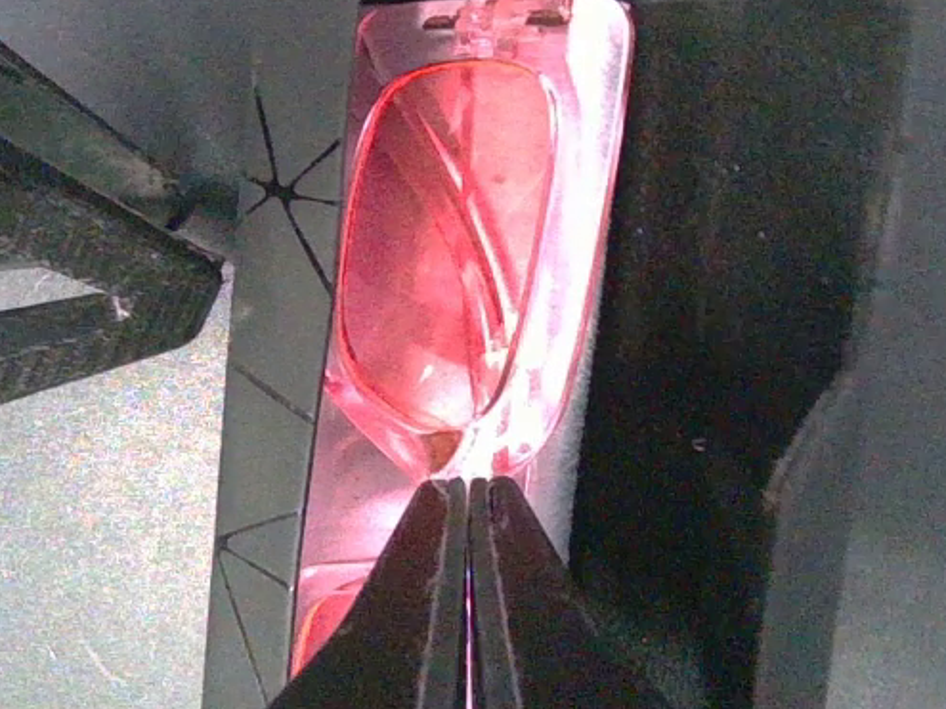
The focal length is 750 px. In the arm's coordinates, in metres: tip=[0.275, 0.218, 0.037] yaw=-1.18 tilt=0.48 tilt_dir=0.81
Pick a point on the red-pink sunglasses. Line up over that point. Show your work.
Red-pink sunglasses: pixel (455, 234)
Spot straight below the gripper: (468, 516)
Offset right in the image ~ -0.002 m
Offset up in the image ~ 0.037 m
Image right, in the arm's axes = (cos(yaw), sin(yaw)) = (cos(-1.18), sin(-1.18)) = (0.381, -0.925)
Image up, in the arm's axes = (-sin(yaw), cos(yaw)) = (0.925, 0.381)
Move = offset right * image right + offset up * image up = -0.002 * (0.381, -0.925) + 0.037 * (0.925, 0.381) = (0.033, 0.016) m
Target = tip + move = (0.275, 0.218) + (0.033, 0.016) = (0.308, 0.234) m
Distance to move = sqrt(0.033**2 + 0.016**2) = 0.037 m
Already lined up (within 0.02 m)? 0.037 >= 0.02, so no
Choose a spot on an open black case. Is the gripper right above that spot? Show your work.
Open black case: pixel (274, 369)
Spot straight below the gripper: (468, 516)
Offset right in the image ~ -0.026 m
Offset up in the image ~ 0.018 m
Image right, in the arm's axes = (cos(yaw), sin(yaw)) = (cos(-1.18), sin(-1.18)) = (0.381, -0.925)
Image up, in the arm's axes = (-sin(yaw), cos(yaw)) = (0.925, 0.381)
Move = offset right * image right + offset up * image up = -0.026 * (0.381, -0.925) + 0.018 * (0.925, 0.381) = (0.007, 0.031) m
Target = tip + move = (0.275, 0.218) + (0.007, 0.031) = (0.282, 0.249) m
Distance to move = sqrt(0.007**2 + 0.031**2) = 0.032 m
Lined up (within 0.02 m)? 0.032 >= 0.02, so no
